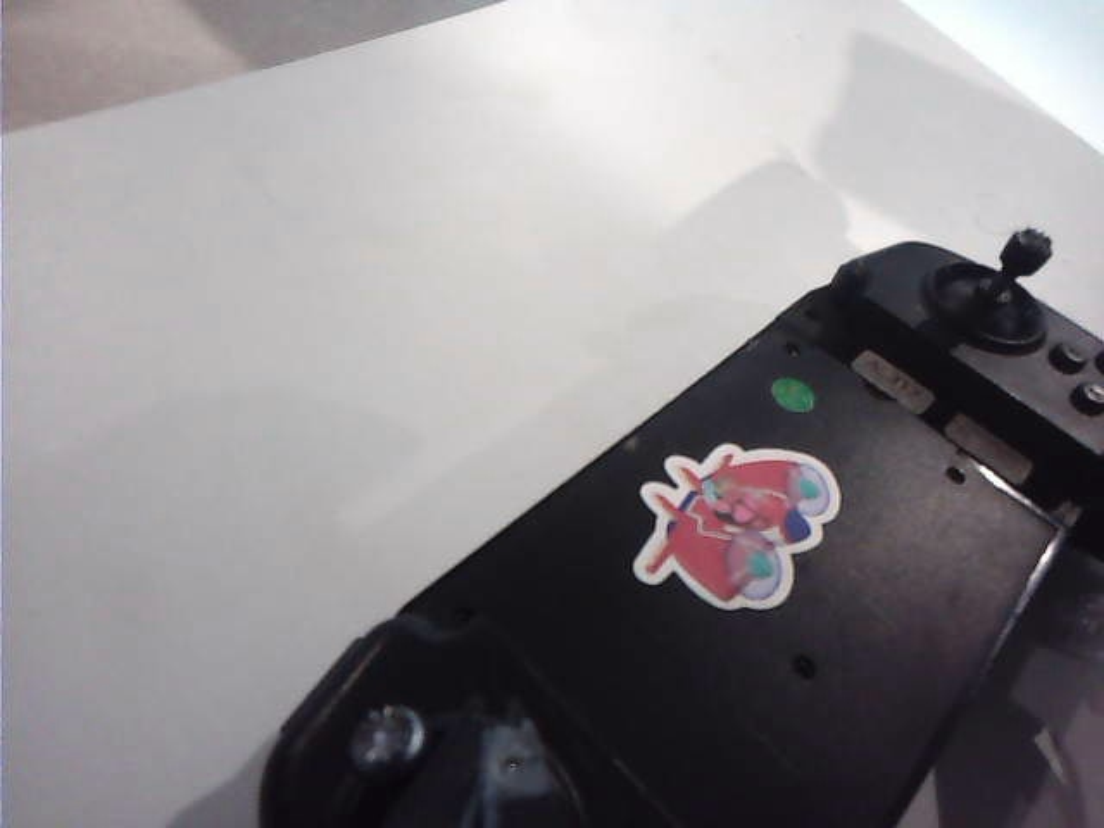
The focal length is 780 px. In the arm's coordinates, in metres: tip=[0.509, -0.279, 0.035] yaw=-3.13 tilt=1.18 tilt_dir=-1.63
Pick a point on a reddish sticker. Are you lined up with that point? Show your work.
Reddish sticker: at (737, 513)
Spot straight below the gripper: (453, 826)
Gap right in the picture ≈ 0.050 m
Gap up in the picture ≈ 0.054 m
Picture right, in the arm's axes = (cos(yaw), sin(yaw)) = (cos(-3.13), sin(-3.13)) = (-1.000, -0.012)
Picture up, in the arm's axes = (-sin(yaw), cos(yaw)) = (0.012, -1.000)
Move = gap right * picture right + gap up * picture up = 0.050 * (-1.000, -0.012) + 0.054 * (0.012, -1.000) = (-0.049, -0.055) m
New position = tip + move = (0.509, -0.279) + (-0.049, -0.055) = (0.460, -0.334) m
Distance to move = sqrt((-0.049)^2 + (-0.055)^2) = 0.074 m
Lined up (within 0.02 m)? 0.074 >= 0.02, so no
